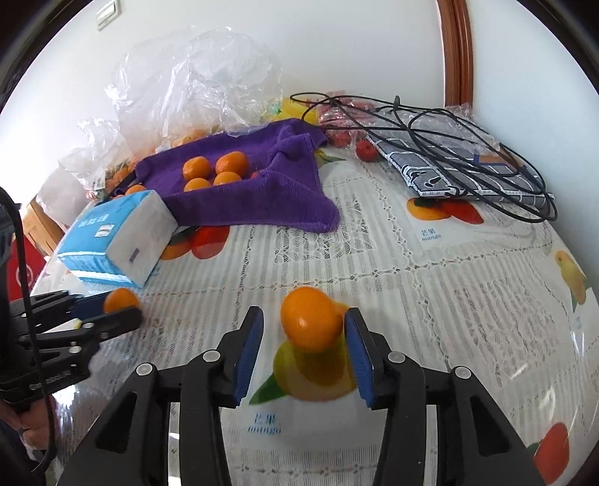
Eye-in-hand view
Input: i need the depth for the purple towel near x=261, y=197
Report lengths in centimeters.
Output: Depth: 19.1 cm.
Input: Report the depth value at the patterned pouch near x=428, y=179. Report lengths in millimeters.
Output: 186 mm.
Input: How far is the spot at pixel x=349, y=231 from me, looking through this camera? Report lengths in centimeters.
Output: Somewhere near 18.2 cm.
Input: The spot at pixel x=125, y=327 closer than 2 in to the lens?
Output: No.
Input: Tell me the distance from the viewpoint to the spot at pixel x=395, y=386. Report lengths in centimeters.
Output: 6.4 cm from the camera.
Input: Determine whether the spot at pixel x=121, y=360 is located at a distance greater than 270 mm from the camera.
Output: No.
